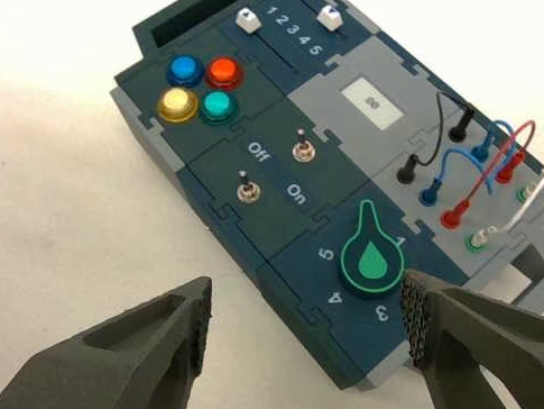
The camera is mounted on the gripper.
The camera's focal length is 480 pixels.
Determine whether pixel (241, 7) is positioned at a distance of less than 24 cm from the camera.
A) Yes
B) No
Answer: B
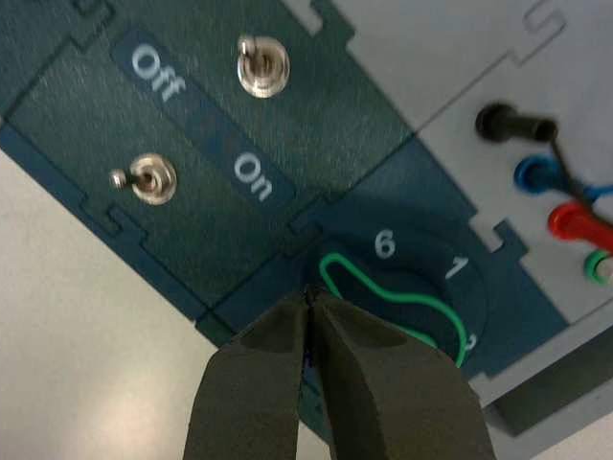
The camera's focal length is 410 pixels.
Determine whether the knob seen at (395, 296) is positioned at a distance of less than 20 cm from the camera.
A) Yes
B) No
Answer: A
